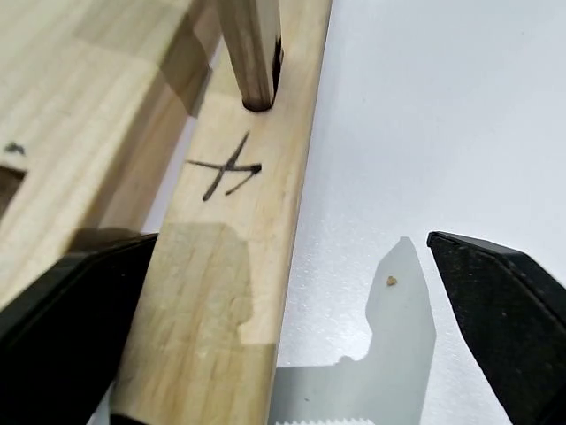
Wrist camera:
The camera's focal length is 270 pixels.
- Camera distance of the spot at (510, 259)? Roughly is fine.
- 68 millimetres
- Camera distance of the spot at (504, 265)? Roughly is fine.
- 68 millimetres
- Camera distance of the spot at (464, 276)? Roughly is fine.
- 83 millimetres
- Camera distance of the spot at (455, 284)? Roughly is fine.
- 88 millimetres
